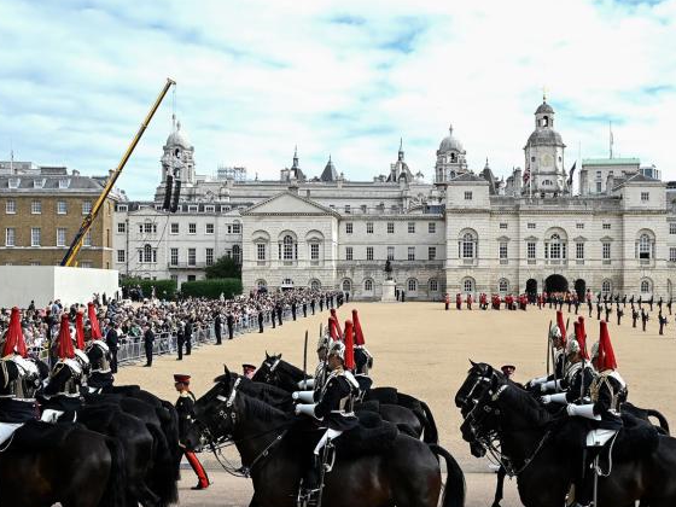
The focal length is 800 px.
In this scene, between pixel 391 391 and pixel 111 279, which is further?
pixel 111 279

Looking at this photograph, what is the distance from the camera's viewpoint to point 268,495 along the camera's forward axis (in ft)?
28.6

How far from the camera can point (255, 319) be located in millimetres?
47864

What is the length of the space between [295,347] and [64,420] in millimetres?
24511

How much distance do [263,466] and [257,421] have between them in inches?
33.9

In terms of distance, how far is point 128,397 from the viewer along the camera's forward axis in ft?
37.6

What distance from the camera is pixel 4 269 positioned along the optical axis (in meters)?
46.3

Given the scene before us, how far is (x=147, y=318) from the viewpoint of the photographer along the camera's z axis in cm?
3378

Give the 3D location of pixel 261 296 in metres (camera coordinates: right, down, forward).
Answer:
(-6.29, 3.60, 68.32)

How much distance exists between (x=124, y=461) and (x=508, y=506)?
221 inches

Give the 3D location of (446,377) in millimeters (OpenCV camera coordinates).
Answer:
(3232, 3701, 23808)

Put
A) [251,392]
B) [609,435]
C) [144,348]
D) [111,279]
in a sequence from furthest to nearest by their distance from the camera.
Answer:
[111,279]
[144,348]
[251,392]
[609,435]

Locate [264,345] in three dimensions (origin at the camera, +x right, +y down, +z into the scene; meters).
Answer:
(-3.06, 3.95, 34.91)

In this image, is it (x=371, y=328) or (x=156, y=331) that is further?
(x=371, y=328)

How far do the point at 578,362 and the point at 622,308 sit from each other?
60.3 metres

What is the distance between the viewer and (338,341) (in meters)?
10.7

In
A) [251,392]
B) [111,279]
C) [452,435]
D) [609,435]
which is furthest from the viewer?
[111,279]

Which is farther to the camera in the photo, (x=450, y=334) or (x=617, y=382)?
(x=450, y=334)

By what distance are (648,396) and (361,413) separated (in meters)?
13.1

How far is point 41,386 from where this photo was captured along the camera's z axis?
447 inches

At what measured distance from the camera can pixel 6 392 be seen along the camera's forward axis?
8.99 meters

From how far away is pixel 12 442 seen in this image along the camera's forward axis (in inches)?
350

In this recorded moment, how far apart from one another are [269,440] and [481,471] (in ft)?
18.3
